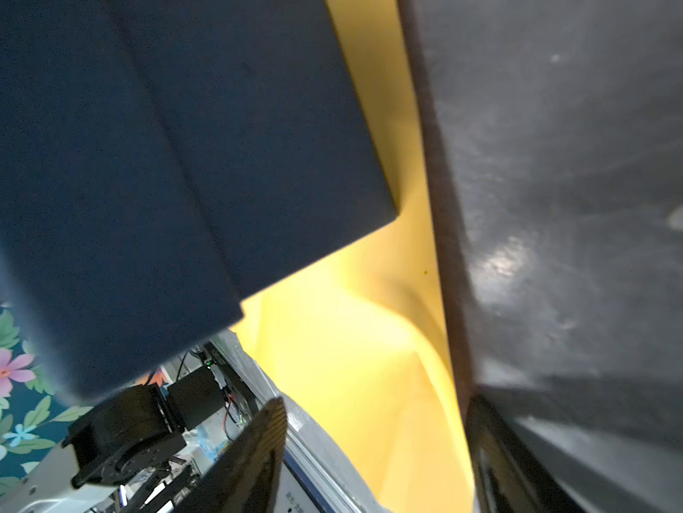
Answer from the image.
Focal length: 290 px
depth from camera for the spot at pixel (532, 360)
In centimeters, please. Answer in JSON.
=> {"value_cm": 7.0}
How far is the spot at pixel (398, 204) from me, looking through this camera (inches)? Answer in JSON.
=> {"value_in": 3.1}
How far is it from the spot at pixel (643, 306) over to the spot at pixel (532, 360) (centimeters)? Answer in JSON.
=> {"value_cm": 2.9}
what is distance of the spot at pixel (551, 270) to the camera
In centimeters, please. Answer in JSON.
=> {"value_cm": 5.8}
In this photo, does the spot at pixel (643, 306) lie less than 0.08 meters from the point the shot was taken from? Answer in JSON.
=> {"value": true}
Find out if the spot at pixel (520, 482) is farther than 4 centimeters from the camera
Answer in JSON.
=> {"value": true}
